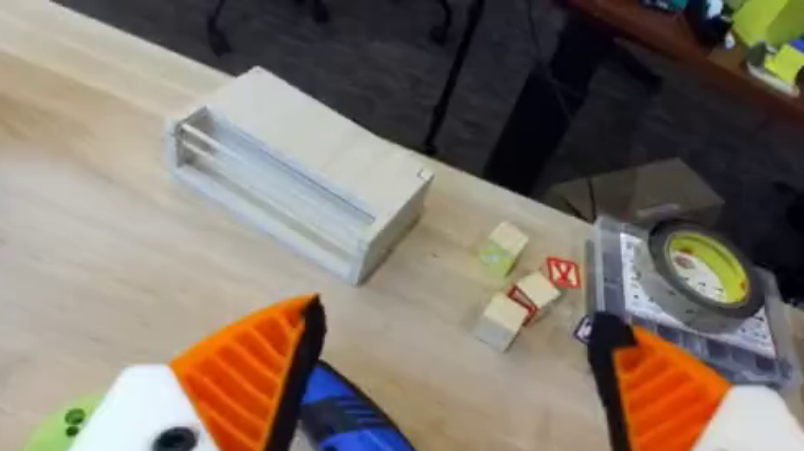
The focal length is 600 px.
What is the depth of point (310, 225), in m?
0.483
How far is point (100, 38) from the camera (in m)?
0.562
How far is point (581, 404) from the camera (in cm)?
47.6
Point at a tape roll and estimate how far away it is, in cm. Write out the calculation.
Pixel: (701, 281)
Opposite edges: (651, 231), (740, 320)
Size in pixels = √((740 − 651)² + (320 − 231)²) = 126 px
Real size ≈ 10.5 cm
Distance from the camera = focal length × real size ÷ size in pixels = 600 × 10.5 ÷ 126 = 50.0 cm
